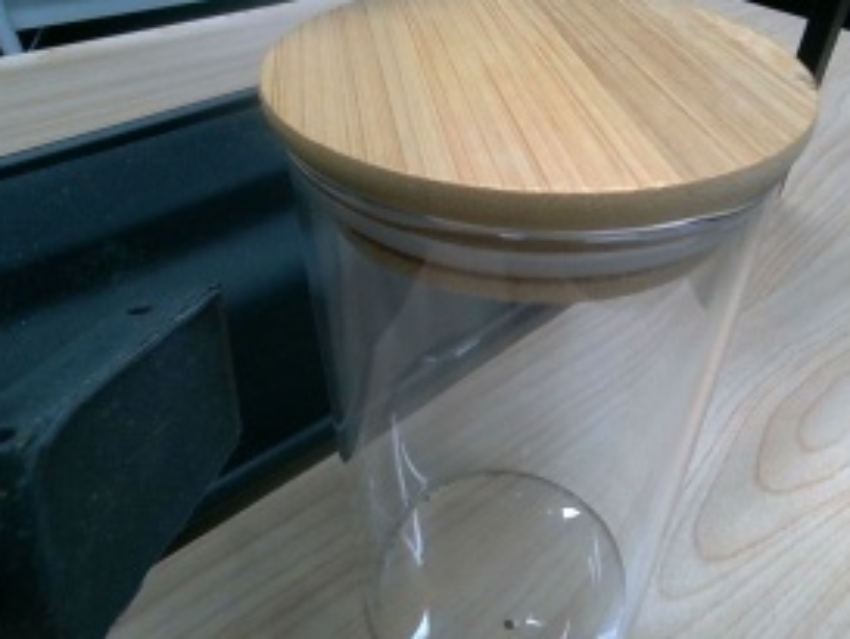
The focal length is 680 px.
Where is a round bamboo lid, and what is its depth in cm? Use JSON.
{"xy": [502, 104], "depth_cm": 7.3}
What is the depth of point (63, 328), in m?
0.205
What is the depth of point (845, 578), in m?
0.165
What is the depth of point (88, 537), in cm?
6.2
